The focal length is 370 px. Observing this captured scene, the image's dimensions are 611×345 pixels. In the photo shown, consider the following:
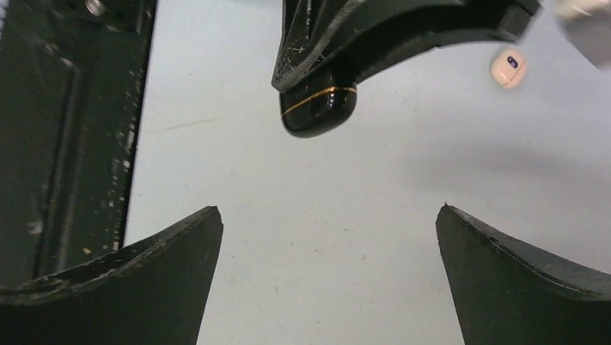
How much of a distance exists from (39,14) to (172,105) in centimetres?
13.8

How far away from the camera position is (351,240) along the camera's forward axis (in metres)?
0.412

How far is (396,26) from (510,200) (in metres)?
0.394

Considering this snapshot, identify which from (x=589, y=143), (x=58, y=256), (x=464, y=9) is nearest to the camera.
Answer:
(x=464, y=9)

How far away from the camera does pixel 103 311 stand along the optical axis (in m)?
0.075

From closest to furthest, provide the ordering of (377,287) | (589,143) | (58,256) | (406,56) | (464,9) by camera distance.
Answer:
(464,9) < (406,56) < (58,256) < (377,287) < (589,143)

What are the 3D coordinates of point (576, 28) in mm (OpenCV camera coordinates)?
(70, -37, 89)

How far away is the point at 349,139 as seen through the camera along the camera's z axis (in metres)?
0.427

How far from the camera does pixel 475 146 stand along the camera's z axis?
1.556ft

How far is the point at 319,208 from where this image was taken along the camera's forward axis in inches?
16.00

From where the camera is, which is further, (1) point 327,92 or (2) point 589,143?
(2) point 589,143

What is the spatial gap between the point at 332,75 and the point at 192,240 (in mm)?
113

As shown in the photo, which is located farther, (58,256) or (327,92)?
(58,256)

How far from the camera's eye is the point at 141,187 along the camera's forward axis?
362 millimetres

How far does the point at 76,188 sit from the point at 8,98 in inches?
3.80

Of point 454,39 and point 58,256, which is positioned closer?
point 454,39

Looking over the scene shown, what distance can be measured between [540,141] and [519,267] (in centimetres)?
51.7

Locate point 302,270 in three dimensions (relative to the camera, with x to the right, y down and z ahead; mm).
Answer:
(-2, 104, 393)

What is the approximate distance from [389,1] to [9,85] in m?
0.355

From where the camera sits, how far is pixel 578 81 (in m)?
0.546

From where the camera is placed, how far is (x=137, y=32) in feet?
1.240

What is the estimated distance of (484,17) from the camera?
14.9 centimetres

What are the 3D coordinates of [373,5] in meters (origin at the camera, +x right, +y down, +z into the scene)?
(0.027, -0.065, 0.143)
